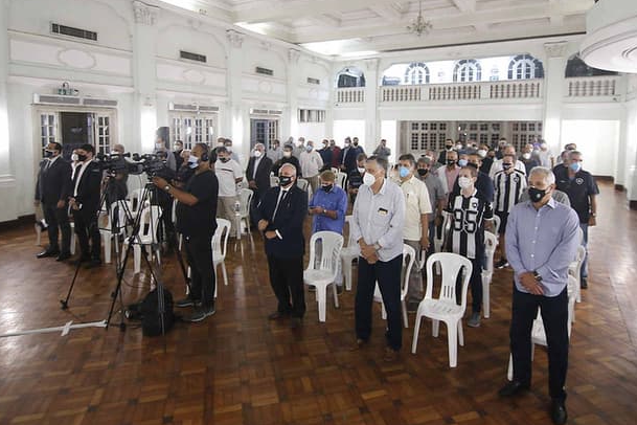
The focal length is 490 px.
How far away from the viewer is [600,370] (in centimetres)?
358

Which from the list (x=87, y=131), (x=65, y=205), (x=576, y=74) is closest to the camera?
(x=65, y=205)

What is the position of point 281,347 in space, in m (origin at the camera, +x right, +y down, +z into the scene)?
(-0.30, 1.11, 4.02)

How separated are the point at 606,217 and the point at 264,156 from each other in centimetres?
718

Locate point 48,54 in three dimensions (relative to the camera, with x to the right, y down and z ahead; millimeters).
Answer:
(-4941, -2882, 9015)

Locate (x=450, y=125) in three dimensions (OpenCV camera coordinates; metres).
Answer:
(4.63, -3.06, 17.05)

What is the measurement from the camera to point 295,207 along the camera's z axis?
14.0 ft

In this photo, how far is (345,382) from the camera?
136 inches

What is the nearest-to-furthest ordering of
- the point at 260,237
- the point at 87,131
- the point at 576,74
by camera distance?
1. the point at 260,237
2. the point at 87,131
3. the point at 576,74

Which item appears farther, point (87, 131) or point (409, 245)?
point (87, 131)

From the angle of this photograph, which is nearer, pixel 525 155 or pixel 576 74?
pixel 525 155

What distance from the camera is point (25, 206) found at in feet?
30.2

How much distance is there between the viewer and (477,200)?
14.0ft

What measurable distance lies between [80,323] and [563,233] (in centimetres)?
407

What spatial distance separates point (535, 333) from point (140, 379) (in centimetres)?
282

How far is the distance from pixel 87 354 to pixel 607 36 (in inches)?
196

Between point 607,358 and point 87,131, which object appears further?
point 87,131

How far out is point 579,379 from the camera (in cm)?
345

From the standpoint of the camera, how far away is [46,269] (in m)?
6.20

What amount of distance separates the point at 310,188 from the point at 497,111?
7.98m

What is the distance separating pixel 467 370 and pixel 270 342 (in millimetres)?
1597

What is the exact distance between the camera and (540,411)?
10.1ft

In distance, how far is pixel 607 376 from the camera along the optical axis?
3.49 metres
